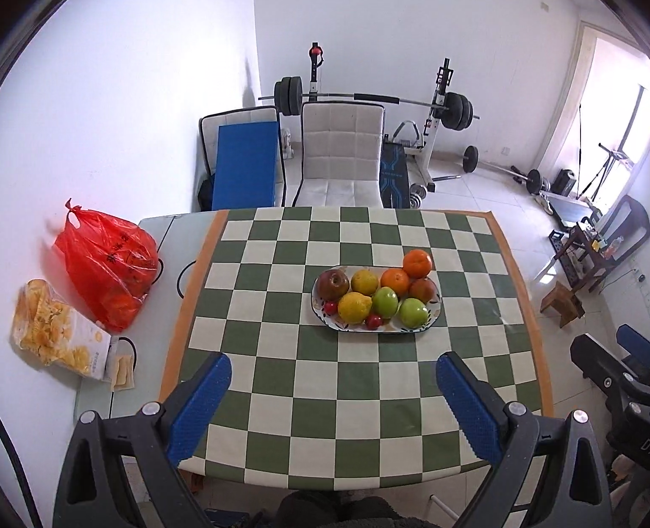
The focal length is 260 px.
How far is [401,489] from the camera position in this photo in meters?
0.751

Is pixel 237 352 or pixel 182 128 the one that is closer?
pixel 237 352

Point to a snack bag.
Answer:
[54, 330]

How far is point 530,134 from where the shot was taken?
1843mm

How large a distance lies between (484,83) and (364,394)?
2.593 meters

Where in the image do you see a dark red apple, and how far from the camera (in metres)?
(333, 283), 0.492 metres

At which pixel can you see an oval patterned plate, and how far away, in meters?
(434, 317), 0.487 meters

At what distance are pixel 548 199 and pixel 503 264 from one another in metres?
2.422

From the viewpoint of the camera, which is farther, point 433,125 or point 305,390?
point 433,125

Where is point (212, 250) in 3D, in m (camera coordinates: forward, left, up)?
(0.627, 0.291, 0.036)

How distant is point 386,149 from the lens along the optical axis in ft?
6.307

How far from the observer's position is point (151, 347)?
467mm

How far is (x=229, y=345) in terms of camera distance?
1.569 ft

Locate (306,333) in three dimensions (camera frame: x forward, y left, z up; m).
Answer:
(0.498, 0.037, -0.135)

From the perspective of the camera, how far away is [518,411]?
0.058 metres

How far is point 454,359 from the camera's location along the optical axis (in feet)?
0.303

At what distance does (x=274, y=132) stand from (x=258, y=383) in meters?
1.021

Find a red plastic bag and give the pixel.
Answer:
(104, 266)

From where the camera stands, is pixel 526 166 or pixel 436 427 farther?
pixel 526 166

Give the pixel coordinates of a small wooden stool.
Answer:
(562,302)

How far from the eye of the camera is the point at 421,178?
2.063 m

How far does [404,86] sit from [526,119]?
1.374m
